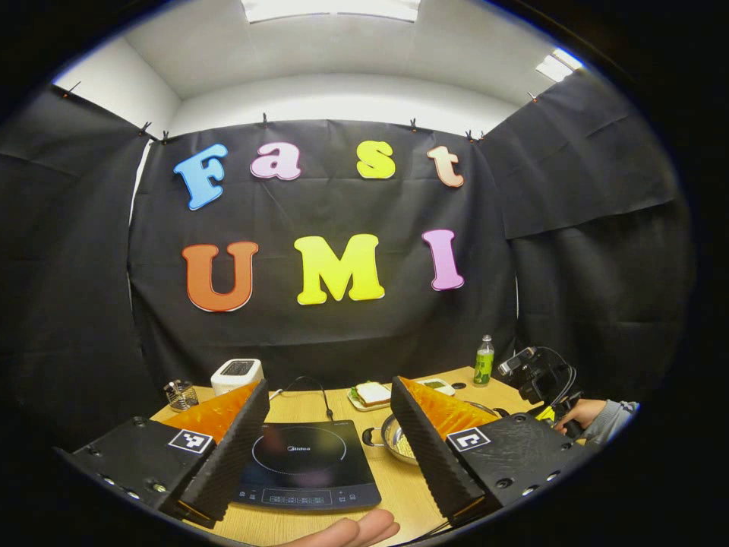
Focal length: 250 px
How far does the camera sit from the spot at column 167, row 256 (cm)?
I'd say 72.9 centimetres.

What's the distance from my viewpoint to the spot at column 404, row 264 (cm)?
It's 94.4 centimetres away.

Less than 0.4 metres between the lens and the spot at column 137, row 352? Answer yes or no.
no

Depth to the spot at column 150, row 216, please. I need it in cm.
It's 71.0 centimetres away.

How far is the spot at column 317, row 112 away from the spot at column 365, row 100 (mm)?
roughly 315 millimetres

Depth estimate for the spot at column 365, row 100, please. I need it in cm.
Roughly 108.0 centimetres from the viewpoint.

